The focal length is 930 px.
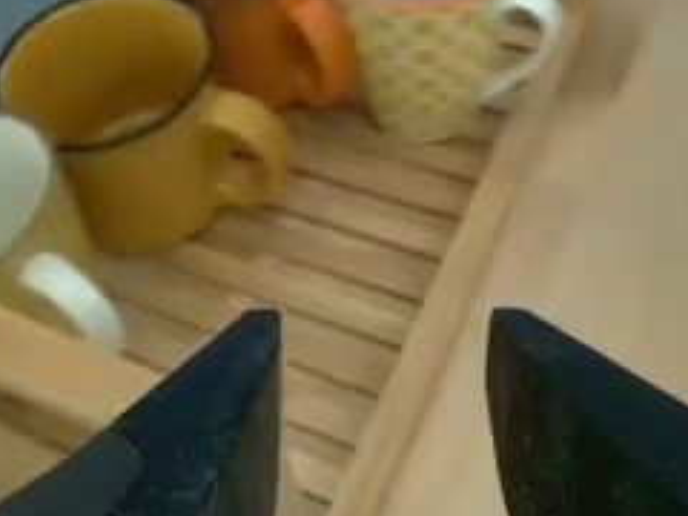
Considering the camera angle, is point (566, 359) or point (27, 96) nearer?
point (566, 359)

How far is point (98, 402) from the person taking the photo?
258 mm

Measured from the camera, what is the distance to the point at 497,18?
0.457 metres

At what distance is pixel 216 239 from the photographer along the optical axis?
49.7 centimetres

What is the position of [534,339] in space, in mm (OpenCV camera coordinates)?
(19, 8, 97)

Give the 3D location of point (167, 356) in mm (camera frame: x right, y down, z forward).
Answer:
(-87, 48, 458)

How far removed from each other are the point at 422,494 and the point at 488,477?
0.030 metres

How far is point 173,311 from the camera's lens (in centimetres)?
47.3

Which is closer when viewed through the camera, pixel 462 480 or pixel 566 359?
pixel 566 359

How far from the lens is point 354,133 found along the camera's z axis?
1.748 feet

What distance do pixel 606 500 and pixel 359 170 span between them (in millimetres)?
445

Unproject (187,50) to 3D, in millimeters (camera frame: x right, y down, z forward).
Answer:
(-81, -107, 467)

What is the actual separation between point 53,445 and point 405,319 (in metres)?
0.177

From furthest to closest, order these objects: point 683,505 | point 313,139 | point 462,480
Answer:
point 313,139 → point 462,480 → point 683,505

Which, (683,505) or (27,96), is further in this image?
(27,96)

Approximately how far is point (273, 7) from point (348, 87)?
0.065m

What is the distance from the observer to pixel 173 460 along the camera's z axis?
0.069m

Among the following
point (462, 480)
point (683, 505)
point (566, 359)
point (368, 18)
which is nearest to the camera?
point (683, 505)

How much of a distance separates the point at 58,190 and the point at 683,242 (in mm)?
308

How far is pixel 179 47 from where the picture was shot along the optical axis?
1.544 ft

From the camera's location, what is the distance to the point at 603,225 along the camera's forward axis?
48.9cm

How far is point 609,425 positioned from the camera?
0.077 metres

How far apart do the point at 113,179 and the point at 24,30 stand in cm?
10.1
